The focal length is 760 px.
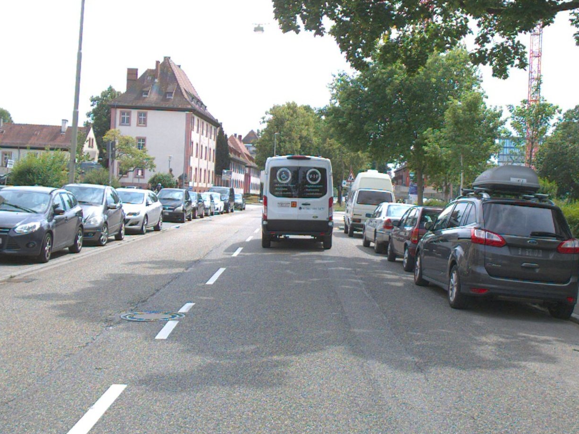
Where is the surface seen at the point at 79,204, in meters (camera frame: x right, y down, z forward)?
(-5.20, -0.28, 18.97)

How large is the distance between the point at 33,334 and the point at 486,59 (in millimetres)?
14848

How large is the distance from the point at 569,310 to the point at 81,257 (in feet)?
37.2

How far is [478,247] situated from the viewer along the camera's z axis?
422 inches

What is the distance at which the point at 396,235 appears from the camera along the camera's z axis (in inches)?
734

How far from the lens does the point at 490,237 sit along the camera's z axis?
1063cm

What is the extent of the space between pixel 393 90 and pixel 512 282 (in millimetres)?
32352

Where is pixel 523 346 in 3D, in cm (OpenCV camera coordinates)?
(258, 137, 840)

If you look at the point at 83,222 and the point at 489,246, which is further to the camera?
the point at 83,222

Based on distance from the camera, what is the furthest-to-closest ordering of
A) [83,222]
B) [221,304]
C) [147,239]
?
1. [147,239]
2. [83,222]
3. [221,304]

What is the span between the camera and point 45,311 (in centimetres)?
971

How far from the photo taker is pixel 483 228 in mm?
10811

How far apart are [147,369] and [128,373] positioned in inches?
7.6

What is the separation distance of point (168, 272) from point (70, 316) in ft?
17.3

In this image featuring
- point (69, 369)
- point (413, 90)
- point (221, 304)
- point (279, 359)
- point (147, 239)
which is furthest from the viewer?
point (413, 90)

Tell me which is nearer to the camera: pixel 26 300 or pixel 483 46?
pixel 26 300

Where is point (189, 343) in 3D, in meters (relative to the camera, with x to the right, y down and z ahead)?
(-1.01, 1.22, 7.76)

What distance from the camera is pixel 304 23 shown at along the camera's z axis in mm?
19310

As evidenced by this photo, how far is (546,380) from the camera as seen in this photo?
6.76m

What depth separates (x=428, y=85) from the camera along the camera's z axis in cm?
4200

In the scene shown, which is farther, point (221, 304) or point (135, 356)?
point (221, 304)

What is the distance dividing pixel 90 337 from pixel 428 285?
24.4 feet

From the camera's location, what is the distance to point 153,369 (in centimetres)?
661
